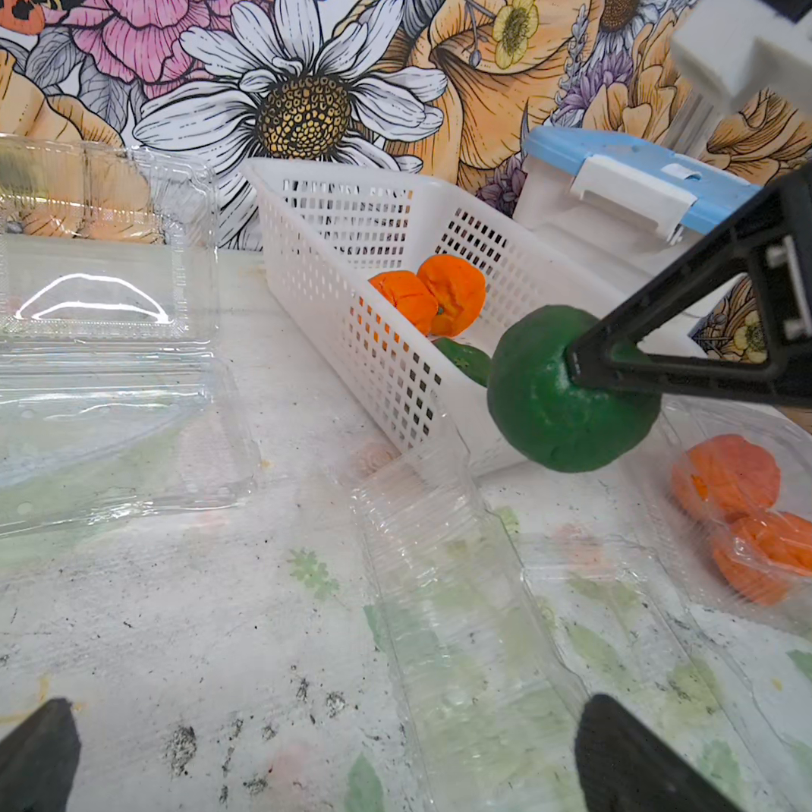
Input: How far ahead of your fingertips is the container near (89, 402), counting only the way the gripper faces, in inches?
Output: About 9.5 inches.
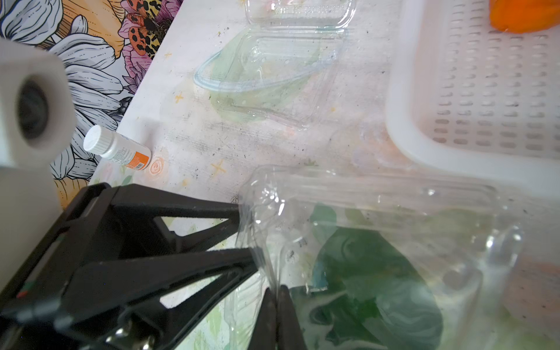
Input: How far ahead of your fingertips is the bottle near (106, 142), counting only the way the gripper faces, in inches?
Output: About 8.6 inches.
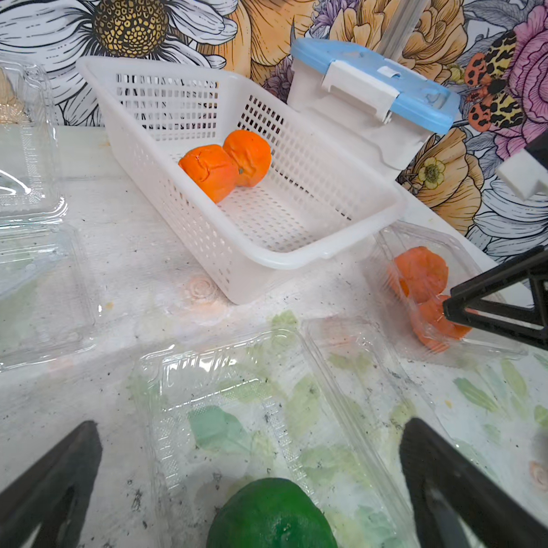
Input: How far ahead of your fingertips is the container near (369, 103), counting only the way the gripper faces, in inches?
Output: About 15.1 inches.
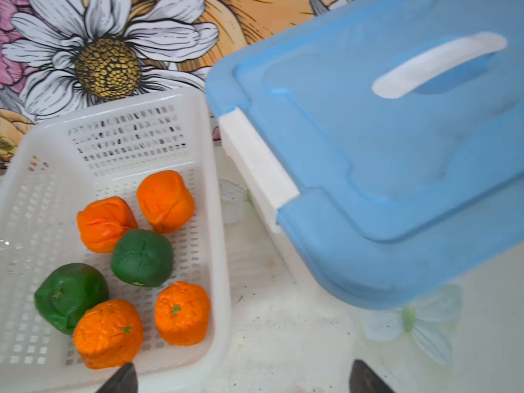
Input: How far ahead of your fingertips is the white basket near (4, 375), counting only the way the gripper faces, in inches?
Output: About 3.6 inches.
